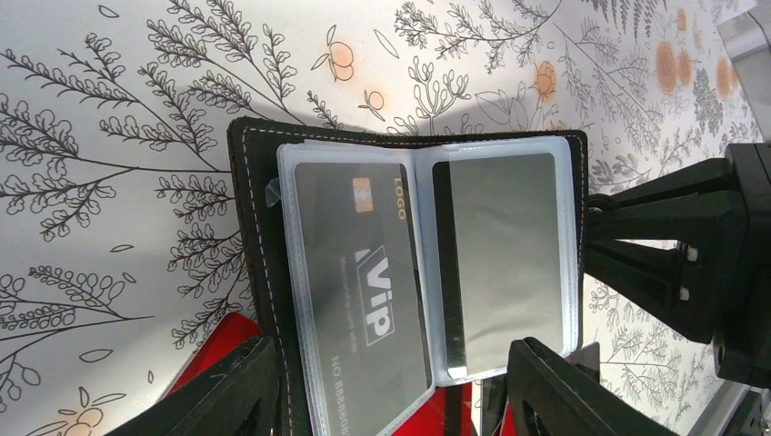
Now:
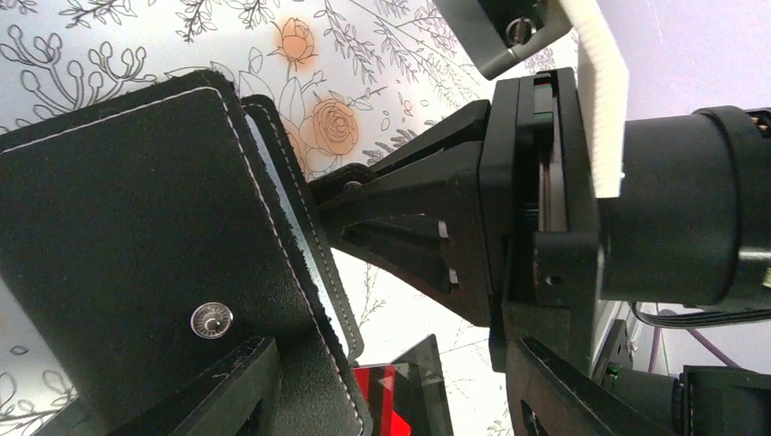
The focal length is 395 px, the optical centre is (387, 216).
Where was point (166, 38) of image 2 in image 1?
[479, 70]
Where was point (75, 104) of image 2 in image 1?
[432, 110]
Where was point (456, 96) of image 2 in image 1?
[641, 138]
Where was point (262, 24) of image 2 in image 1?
[528, 64]
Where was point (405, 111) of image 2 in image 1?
[603, 145]
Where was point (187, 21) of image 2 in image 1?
[490, 58]
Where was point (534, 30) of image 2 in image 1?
moved
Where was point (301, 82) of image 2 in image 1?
[544, 111]
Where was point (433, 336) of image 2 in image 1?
[597, 344]
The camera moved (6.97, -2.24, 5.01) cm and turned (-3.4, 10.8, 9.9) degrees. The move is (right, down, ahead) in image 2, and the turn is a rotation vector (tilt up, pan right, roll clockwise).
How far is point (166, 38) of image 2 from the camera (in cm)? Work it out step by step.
Same point in image 1: (479, 70)
Lens distortion: small
Without the rotation = (479, 70) rotated by (3.4, -10.8, -9.9) degrees = (376, 39)
Shift in x = 376 − 166 = 210 px
Pixels from centre = 376 − 387 = -11 px
Depth = (focal length × move right − pixels from centre × move ahead) ÷ shift = (395 × 6.97 − (-11) × 5.01) ÷ 210 = (2753.15 − (-55.11)) ÷ 210 = 2808.26 ÷ 210 = 13.4 cm
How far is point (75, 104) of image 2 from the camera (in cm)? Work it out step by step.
Same point in image 1: (432, 110)
Lens distortion: small
Without the rotation = (432, 110) rotated by (3.4, -10.8, -9.9) degrees = (336, 85)
Shift in x = 336 − 75 = 261 px
Pixels from centre = 336 − 387 = -51 px
Depth = (focal length × move right − pixels from centre × move ahead) ÷ shift = (395 × 6.97 − (-51) × 5.01) ÷ 261 = (2753.15 − (-255.51)) ÷ 261 = 3008.66 ÷ 261 = 11.5 cm
